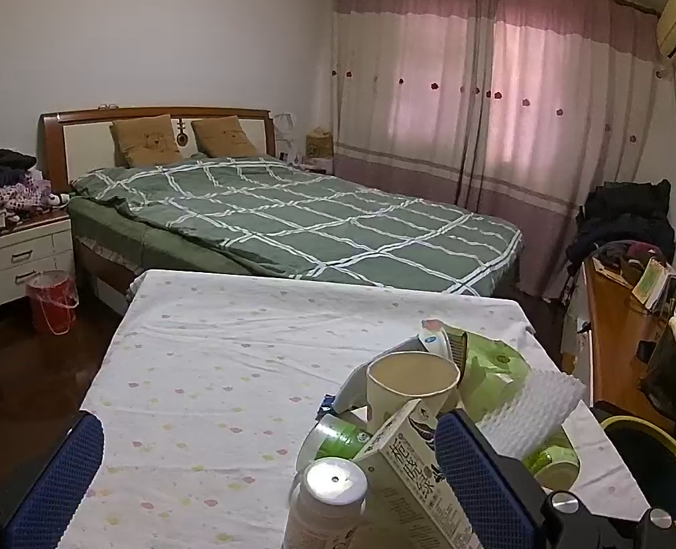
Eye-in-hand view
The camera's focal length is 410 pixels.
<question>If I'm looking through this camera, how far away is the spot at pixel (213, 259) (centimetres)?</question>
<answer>~129.7 centimetres.</answer>
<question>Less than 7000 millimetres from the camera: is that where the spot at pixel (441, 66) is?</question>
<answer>Yep.</answer>
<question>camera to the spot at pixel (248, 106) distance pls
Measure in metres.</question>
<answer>~3.029 metres.</answer>
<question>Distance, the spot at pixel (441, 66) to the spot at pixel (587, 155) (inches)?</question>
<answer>~53.1 inches.</answer>
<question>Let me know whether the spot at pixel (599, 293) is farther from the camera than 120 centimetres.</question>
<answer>Yep.</answer>
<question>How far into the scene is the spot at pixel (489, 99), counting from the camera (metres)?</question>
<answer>~2.861 metres.</answer>
